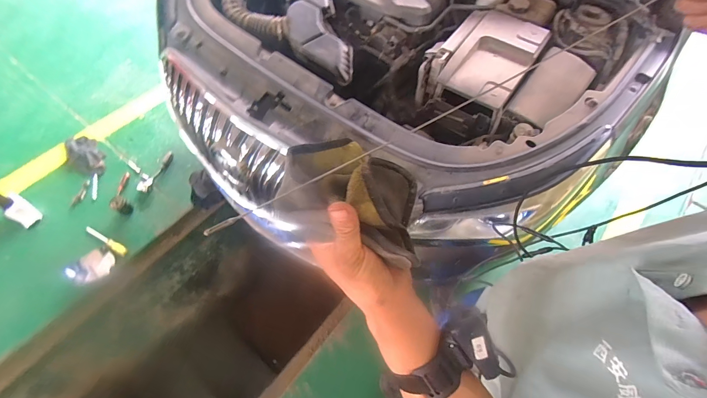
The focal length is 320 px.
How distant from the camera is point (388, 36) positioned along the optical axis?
1032 mm

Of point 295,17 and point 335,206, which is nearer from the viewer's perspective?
point 335,206

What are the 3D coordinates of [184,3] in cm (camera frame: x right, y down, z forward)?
(-56.8, -65.6, 106.3)

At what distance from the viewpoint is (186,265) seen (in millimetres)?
1708

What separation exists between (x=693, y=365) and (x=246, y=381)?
2.386 metres

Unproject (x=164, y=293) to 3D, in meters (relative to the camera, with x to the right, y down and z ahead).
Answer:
(-1.007, 0.503, 1.690)

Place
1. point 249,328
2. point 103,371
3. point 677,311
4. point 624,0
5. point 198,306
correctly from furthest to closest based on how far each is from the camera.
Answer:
point 249,328, point 198,306, point 103,371, point 624,0, point 677,311

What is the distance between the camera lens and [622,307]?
0.857ft

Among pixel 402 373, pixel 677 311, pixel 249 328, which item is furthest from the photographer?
pixel 249 328

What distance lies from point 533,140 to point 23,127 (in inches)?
96.27

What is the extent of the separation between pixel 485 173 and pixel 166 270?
1.598 meters

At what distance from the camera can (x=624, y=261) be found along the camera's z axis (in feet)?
0.938

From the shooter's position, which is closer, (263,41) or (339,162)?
(339,162)

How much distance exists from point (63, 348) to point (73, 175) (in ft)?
2.618

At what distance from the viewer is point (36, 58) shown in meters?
1.918

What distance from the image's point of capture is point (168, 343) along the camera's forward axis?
185.3cm

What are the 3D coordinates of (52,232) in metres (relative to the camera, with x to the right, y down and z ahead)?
(-1.395, 0.155, 1.471)

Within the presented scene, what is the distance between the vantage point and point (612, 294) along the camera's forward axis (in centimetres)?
28.0

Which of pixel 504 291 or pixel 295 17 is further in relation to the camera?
pixel 295 17

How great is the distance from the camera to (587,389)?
23.7 centimetres

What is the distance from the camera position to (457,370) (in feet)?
0.995

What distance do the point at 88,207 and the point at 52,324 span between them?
20.60 inches

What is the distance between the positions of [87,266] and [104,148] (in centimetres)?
64.9
